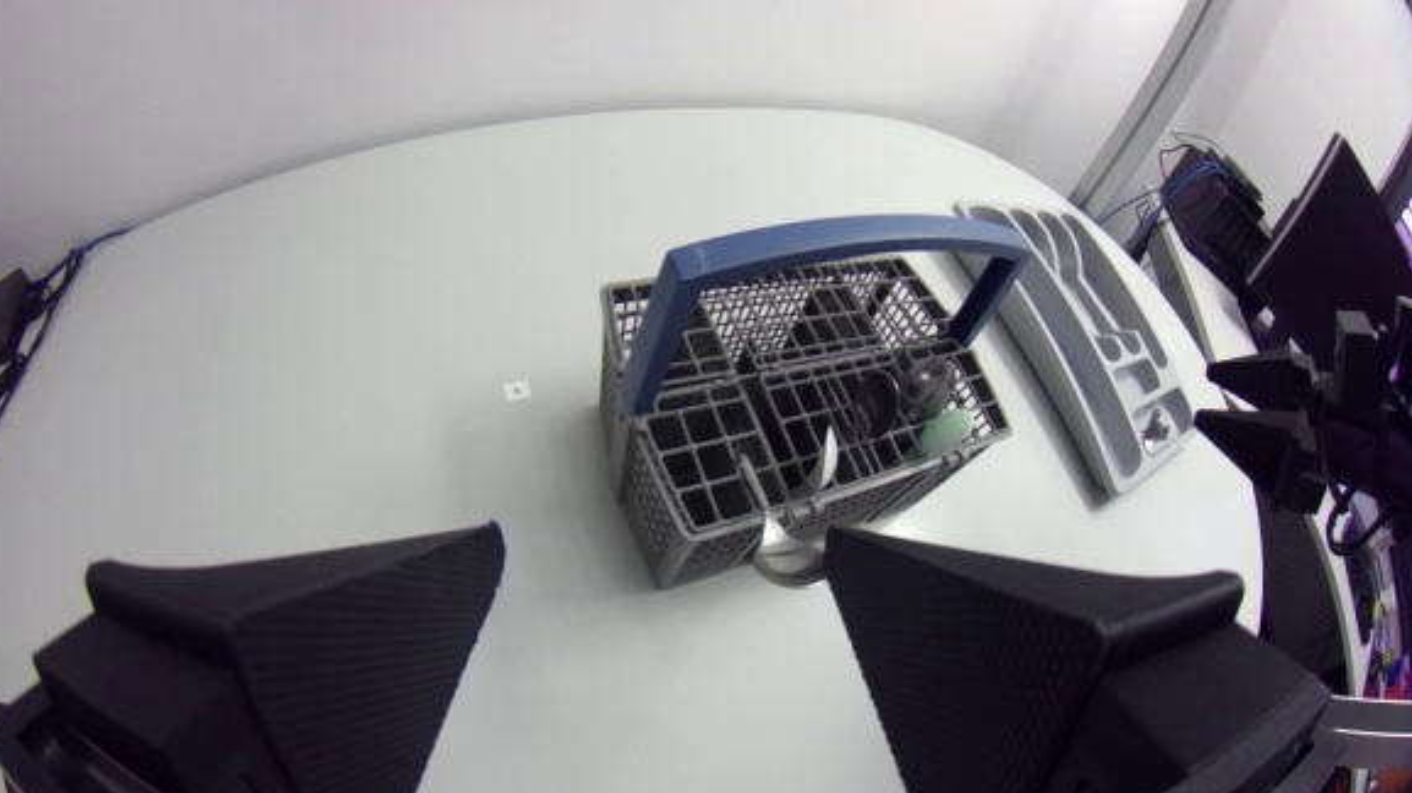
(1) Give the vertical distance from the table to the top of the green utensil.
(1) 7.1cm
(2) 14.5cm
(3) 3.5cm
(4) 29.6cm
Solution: 2
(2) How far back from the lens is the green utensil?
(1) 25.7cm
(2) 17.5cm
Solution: 1
